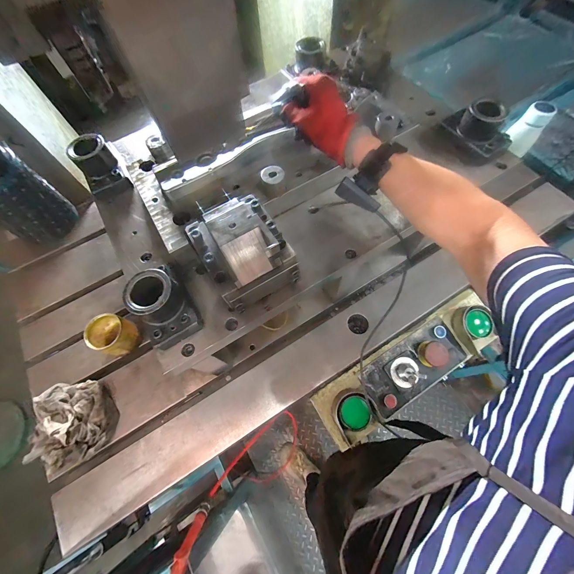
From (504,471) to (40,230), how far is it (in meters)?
0.417

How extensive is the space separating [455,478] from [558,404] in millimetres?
105

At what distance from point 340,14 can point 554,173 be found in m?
1.536

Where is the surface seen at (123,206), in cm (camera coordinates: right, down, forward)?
(-32.9, -16.2, 53.1)

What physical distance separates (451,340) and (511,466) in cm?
50.9

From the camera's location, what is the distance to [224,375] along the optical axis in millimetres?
653

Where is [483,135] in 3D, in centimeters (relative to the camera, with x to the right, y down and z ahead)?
(38.6, -29.6, 51.7)

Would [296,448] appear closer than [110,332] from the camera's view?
No

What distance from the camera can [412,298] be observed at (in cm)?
72.6

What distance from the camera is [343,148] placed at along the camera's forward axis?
1.210 feet

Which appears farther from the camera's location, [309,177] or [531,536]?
[309,177]

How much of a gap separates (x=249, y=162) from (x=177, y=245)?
207 mm

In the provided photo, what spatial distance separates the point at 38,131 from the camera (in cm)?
69.2

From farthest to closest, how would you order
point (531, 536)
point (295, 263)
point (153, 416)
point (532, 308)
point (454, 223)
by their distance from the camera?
point (153, 416)
point (295, 263)
point (454, 223)
point (532, 308)
point (531, 536)

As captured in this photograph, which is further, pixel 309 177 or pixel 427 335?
pixel 427 335

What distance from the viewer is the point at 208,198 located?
1.527 ft

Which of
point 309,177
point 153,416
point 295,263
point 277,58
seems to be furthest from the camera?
point 277,58

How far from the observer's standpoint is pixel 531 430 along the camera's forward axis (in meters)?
0.206

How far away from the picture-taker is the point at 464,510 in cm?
21.6

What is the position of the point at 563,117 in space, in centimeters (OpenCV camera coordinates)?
(139.8, -85.4, 133.5)

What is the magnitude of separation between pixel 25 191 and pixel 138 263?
300mm

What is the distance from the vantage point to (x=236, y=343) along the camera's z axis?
60.4 cm

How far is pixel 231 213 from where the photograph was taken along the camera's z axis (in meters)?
0.392
